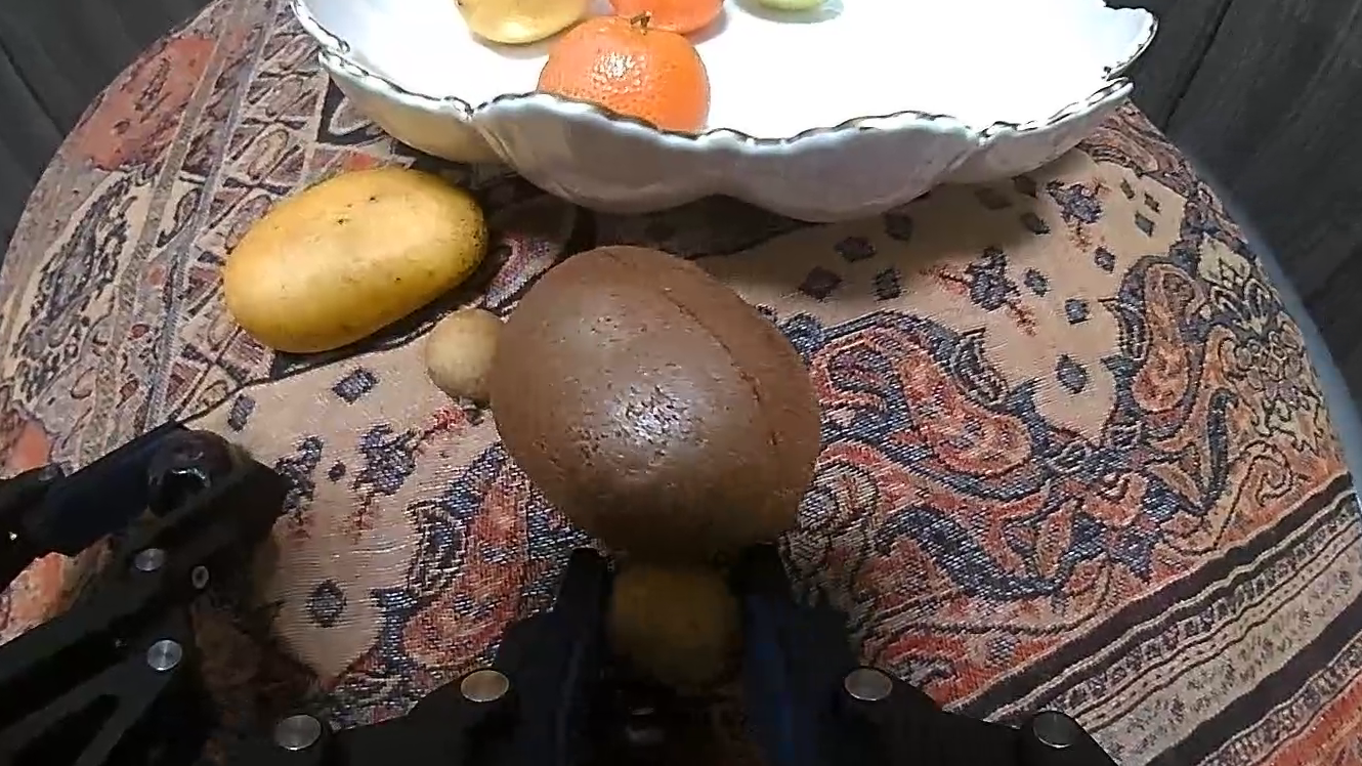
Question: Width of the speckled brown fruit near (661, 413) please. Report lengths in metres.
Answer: I'd estimate 0.061 metres.

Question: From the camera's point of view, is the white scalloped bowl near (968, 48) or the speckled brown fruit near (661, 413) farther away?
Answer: Farther: the white scalloped bowl

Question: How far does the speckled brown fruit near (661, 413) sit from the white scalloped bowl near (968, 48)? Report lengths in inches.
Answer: approx 7.9 inches

